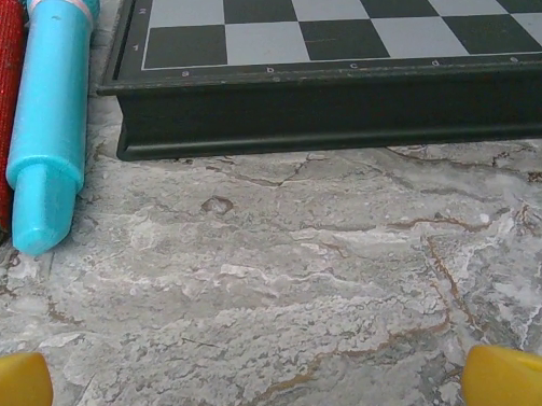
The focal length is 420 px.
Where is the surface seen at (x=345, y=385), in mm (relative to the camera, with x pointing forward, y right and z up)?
(148, 26, -64)

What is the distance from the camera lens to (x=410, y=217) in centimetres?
19.7

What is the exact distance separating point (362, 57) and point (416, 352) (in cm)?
13.6

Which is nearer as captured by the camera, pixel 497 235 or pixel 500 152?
pixel 497 235

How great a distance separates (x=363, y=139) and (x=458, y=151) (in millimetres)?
52

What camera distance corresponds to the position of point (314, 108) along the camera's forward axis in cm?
20.6

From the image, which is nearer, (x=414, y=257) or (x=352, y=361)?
(x=352, y=361)

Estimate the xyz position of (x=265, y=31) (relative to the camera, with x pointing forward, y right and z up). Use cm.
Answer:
(22.2, -0.3, 9.0)

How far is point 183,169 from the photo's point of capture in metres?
0.21

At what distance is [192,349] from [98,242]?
0.07m

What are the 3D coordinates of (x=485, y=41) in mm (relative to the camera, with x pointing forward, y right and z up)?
(221, 110, 83)

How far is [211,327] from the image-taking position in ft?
0.52

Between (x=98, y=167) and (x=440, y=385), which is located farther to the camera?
(x=98, y=167)

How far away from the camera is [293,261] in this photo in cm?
18.0

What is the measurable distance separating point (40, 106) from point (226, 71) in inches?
3.50

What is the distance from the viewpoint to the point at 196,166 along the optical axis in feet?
0.71

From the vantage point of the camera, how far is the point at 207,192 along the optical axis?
204 mm

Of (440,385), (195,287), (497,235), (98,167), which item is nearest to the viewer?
(440,385)

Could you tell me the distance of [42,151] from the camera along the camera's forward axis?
176 mm

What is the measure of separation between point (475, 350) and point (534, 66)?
170 millimetres

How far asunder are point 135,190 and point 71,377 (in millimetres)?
90

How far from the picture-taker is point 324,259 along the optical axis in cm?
18.2

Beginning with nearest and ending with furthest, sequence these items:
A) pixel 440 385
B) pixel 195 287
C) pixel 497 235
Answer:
pixel 440 385, pixel 195 287, pixel 497 235
